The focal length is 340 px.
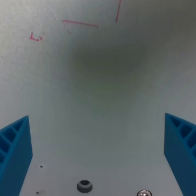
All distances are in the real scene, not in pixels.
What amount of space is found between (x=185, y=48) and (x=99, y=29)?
79 mm

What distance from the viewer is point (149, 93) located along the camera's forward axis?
32.5cm

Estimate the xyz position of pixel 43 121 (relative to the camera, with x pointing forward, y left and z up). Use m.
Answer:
(0.340, 0.055, -0.024)

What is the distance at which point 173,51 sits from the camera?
30.7cm

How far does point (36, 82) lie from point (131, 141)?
114 mm

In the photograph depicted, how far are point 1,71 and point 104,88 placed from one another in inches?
3.91

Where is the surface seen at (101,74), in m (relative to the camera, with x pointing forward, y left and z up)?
(0.318, -0.003, 0.022)

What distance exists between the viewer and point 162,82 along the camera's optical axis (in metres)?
0.32

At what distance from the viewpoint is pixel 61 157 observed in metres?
0.36

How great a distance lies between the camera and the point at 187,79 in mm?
318

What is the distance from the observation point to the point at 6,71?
319mm

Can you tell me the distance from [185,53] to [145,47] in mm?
36

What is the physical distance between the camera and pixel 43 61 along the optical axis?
314mm

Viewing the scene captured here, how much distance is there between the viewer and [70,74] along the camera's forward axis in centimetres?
31.9

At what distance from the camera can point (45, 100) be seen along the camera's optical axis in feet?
1.08

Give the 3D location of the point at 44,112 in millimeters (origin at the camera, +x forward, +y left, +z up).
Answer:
(335, 54, -14)

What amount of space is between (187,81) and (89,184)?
0.15 meters

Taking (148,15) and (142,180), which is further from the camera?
(142,180)

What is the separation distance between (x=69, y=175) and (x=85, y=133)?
5.4 centimetres
